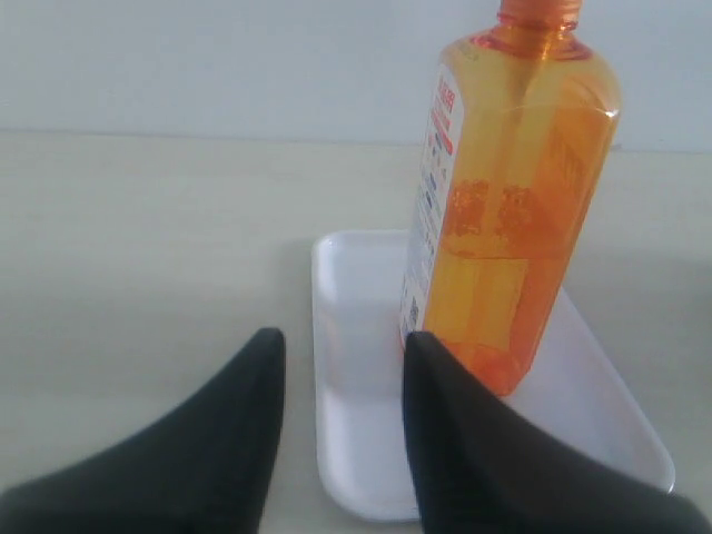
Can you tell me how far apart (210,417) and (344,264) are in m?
0.385

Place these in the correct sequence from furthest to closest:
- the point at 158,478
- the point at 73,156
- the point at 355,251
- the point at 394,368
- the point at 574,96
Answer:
the point at 73,156, the point at 355,251, the point at 394,368, the point at 574,96, the point at 158,478

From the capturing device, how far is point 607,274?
47.2 cm

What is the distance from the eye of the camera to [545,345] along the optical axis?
0.393 m

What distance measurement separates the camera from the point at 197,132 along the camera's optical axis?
2.218ft

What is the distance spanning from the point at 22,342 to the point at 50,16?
39.2 cm

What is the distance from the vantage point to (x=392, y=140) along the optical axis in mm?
687

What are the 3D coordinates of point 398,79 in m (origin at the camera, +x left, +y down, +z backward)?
(-0.053, -0.190, -0.643)

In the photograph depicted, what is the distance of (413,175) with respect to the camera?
621mm

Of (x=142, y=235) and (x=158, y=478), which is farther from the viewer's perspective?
(x=142, y=235)

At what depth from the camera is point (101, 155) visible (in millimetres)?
627

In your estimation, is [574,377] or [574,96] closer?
[574,96]

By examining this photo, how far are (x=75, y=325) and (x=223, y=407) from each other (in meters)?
0.353

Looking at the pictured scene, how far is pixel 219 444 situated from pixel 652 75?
71.8 cm

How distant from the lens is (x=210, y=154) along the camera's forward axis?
64.6 cm

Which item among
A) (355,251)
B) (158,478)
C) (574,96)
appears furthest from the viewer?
(355,251)

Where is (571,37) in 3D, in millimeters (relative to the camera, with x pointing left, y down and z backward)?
(-101, -95, -258)

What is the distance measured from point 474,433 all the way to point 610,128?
214 mm

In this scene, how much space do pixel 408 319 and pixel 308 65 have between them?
386 mm

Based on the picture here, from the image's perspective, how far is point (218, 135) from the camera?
678 mm

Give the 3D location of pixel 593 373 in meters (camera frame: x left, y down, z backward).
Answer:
(-0.162, 0.088, -0.372)

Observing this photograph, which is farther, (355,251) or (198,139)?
(198,139)

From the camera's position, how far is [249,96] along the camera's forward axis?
0.651 metres
